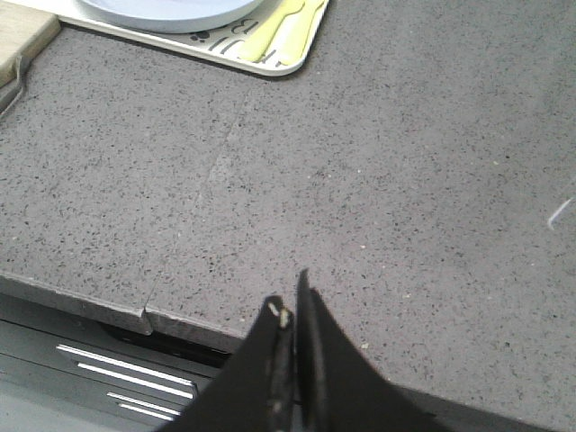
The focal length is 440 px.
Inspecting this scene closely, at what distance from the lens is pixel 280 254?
313 millimetres

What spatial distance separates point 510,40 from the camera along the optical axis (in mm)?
487

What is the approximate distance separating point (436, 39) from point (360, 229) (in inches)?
10.41

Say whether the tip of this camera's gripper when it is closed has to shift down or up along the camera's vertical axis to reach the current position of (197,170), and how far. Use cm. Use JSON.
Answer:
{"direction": "up", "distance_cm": 5.9}

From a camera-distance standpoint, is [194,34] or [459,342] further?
[194,34]

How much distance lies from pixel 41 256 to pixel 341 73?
0.302 m

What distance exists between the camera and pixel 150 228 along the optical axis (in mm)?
315

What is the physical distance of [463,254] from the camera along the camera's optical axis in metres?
0.327

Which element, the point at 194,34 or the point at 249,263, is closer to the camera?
the point at 249,263

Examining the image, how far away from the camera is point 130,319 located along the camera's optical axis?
0.286 m

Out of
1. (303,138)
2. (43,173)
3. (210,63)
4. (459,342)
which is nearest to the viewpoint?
(459,342)

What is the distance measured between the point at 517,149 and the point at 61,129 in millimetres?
384

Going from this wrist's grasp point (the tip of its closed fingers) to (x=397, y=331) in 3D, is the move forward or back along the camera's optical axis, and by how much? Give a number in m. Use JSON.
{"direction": "forward", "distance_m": 0.173}

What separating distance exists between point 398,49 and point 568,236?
241 millimetres

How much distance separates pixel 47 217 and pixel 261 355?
281 millimetres

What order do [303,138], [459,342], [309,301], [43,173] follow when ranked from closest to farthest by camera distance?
1. [309,301]
2. [459,342]
3. [43,173]
4. [303,138]

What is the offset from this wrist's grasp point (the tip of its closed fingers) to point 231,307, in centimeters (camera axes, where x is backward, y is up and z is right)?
(-17.2, -3.4, -3.8)

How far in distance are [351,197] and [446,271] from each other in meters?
0.088

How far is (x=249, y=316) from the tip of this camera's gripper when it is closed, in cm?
17.6

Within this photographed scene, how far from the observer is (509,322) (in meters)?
0.300

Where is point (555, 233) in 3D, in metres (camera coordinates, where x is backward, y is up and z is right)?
(-0.345, -0.022, 0.209)

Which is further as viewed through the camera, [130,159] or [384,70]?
[384,70]

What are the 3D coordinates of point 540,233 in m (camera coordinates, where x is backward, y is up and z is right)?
(-0.344, -0.022, 0.196)

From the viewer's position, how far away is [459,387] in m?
0.273

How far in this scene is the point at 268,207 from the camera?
33.4cm

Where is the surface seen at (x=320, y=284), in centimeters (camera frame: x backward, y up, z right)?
(-30.3, -5.4, 2.4)

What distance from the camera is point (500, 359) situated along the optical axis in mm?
285
